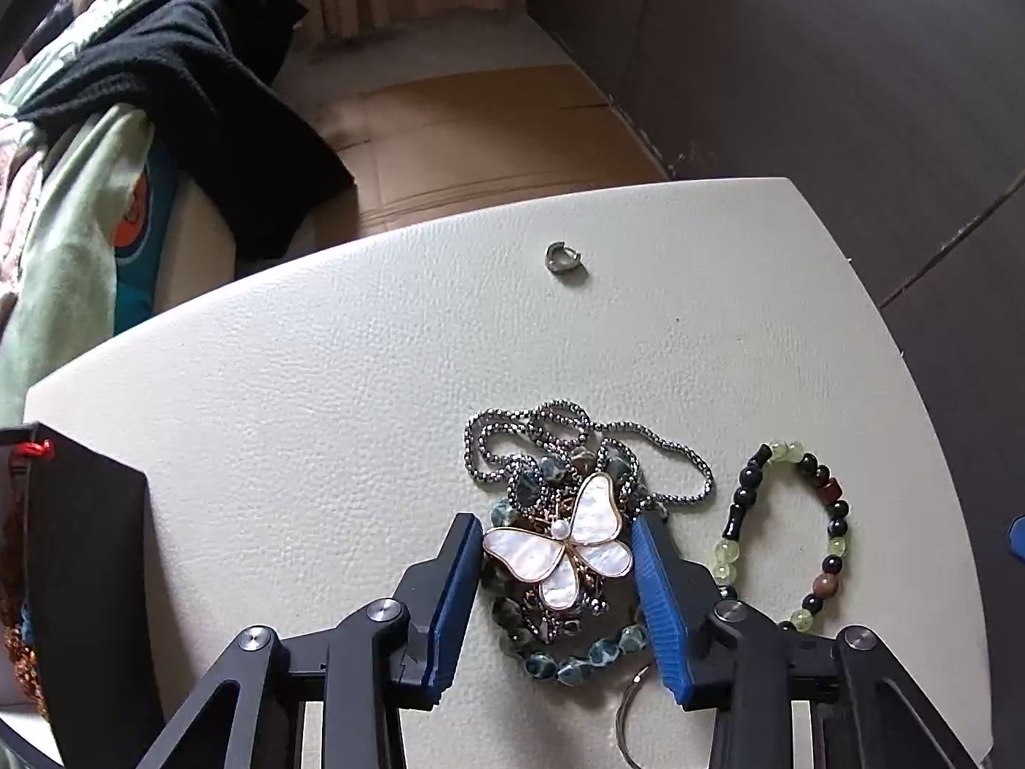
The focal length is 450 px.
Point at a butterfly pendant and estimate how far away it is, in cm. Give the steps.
Location: (536, 558)
Edges: (515, 577), (622, 519)
Size in pixels = √((622 - 515)² + (577 - 519)²) = 122 px
Real size ≈ 3.4 cm
Distance from the camera = focal length × real size / size in pixels = 450 × 3.4 / 122 = 12.5 cm
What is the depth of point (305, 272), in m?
0.149
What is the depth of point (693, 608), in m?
0.080
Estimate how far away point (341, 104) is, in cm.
80.8
